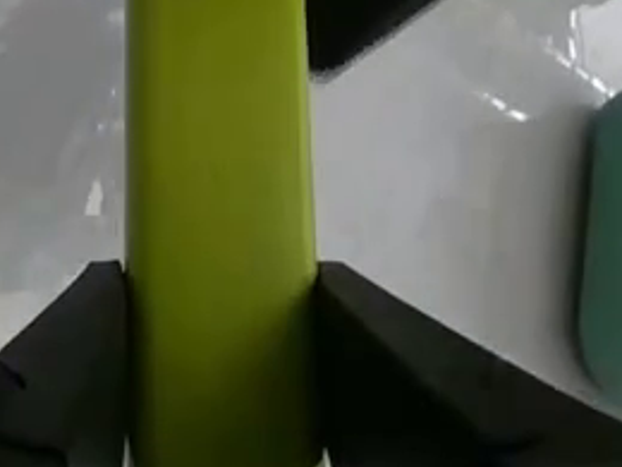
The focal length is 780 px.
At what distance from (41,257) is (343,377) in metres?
0.13

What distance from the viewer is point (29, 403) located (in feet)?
0.21

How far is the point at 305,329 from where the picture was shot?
99 mm

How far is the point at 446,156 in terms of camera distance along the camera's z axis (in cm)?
30.8

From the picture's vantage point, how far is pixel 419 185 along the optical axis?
29.5cm

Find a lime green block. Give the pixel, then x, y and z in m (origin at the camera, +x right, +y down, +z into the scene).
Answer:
(218, 183), at (-0.012, -0.006, 0.098)

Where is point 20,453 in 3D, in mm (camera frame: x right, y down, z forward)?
(-22, 17, 57)

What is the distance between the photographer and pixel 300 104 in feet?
0.34

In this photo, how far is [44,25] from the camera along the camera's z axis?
0.692 ft

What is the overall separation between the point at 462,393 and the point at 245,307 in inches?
1.28

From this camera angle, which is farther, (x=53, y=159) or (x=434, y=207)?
(x=434, y=207)

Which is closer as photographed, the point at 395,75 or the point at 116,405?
the point at 116,405

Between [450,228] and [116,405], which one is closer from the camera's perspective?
[116,405]

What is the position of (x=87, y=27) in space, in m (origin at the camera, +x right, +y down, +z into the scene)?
(-0.066, -0.061, 0.220)

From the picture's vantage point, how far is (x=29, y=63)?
0.21 meters

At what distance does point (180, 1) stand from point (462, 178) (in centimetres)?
22.3

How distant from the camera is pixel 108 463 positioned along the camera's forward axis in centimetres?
8.3
